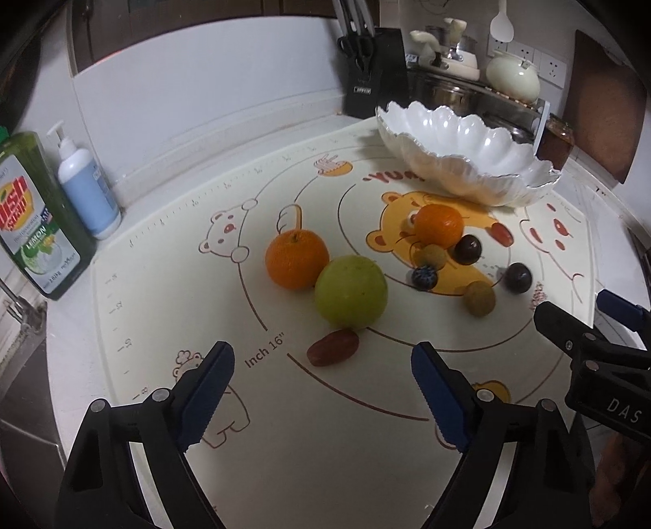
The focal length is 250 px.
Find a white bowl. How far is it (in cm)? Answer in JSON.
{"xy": [473, 166], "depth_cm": 19.2}
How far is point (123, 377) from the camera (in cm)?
14.4
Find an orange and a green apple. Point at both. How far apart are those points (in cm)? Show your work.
Orange: pixel (297, 256), depth: about 17.0 cm
Green apple: pixel (351, 294), depth: about 14.4 cm
Offset in the image plane: about 4.2 cm
Depth offset = 17.0 - 14.4 = 2.6 cm
Straight-line distance = sqrt(offset in the image plane^2 + depth offset^2) = sqrt(4.2^2 + 2.6^2) = 4.9 cm
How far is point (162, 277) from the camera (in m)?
0.21
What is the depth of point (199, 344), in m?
0.17
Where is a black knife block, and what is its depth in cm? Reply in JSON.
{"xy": [385, 83], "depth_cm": 39.8}
